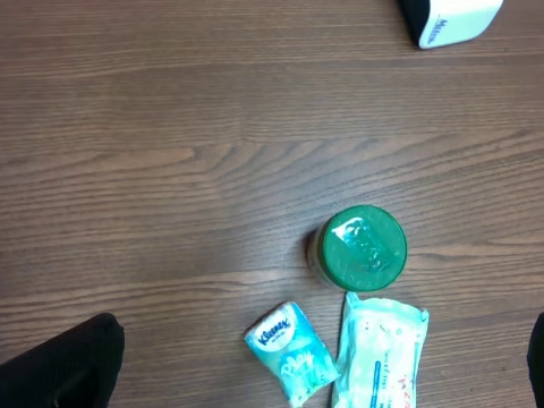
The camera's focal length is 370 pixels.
Input: Please report the distance between the lens and the snack pouch located at column 383, row 323. (Unit: centimetres)
Output: 32.5
Input: Measure the width of the jar from the image. (Unit: centimetres)
Output: 6.8
